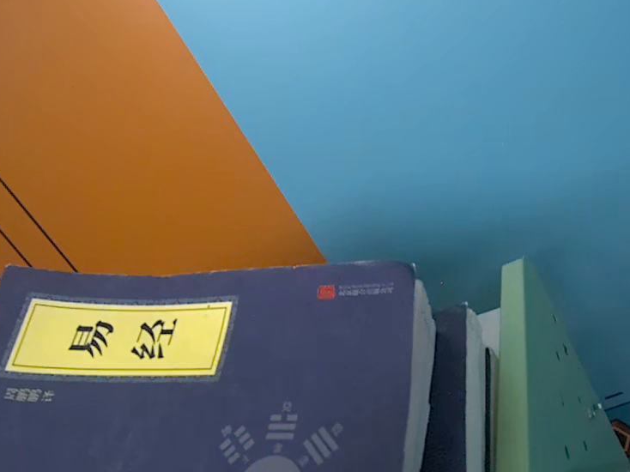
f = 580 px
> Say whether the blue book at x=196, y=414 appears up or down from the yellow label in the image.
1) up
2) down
2
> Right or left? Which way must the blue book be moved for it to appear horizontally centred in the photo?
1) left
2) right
2
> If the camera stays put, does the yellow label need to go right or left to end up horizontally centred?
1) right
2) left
1
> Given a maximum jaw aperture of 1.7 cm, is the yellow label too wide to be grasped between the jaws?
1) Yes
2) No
1
